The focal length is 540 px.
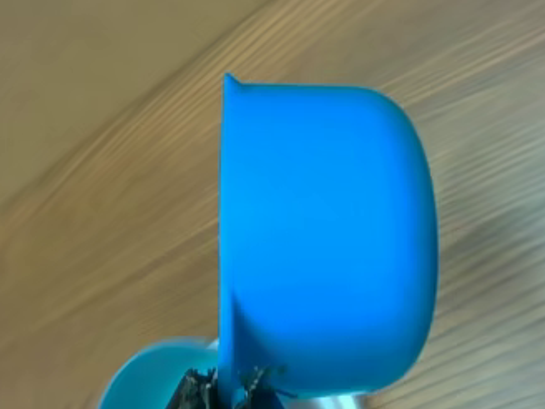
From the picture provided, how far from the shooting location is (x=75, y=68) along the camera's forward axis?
467mm

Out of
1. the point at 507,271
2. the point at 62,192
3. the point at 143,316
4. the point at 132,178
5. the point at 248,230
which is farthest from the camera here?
the point at 62,192

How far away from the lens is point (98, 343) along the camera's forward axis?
506 millimetres

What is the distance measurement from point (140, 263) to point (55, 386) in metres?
0.162

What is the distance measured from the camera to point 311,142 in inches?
3.85

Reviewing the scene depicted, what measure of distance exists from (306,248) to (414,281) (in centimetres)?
2.0

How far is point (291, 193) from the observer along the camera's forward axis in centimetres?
9.2

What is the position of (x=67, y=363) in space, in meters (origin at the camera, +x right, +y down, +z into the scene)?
(-0.205, 0.158, 0.524)

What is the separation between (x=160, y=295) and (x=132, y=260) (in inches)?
1.98

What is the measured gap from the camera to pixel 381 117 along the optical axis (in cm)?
10.4

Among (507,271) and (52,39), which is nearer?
(507,271)

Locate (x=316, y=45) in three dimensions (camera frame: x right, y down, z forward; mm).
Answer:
(35, -128, 440)

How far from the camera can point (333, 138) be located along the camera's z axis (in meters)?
0.099

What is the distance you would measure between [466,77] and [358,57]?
0.274 ft

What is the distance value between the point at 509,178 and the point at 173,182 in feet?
0.919

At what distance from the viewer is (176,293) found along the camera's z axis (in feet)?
1.537

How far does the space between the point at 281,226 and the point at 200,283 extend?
1.238ft

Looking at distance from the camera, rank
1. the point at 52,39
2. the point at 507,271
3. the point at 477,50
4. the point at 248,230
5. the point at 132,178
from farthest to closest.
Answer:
the point at 132,178 → the point at 52,39 → the point at 477,50 → the point at 507,271 → the point at 248,230

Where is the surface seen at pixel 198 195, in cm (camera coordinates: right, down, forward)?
(-6.6, -0.8, 47.6)

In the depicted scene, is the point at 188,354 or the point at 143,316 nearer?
the point at 188,354

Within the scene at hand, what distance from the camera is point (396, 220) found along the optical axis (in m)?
0.095

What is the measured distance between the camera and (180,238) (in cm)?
47.7

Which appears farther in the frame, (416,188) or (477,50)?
(477,50)
